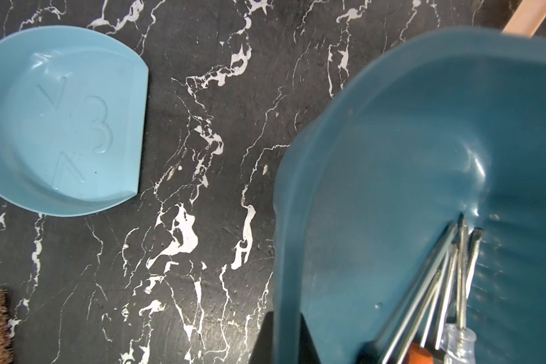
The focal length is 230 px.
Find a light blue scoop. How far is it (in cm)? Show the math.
Location: (58, 121)
Endpoints: (59, 26), (59, 216)
Span in the image = 216 - 26 = 190 px
True span ≈ 15.2 cm
Depth = focal length * true span / span in the image = 230 * 15.2 / 190 = 18.4 cm
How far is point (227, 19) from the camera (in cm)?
20.4
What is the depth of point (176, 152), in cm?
19.8
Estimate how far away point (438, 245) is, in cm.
16.3
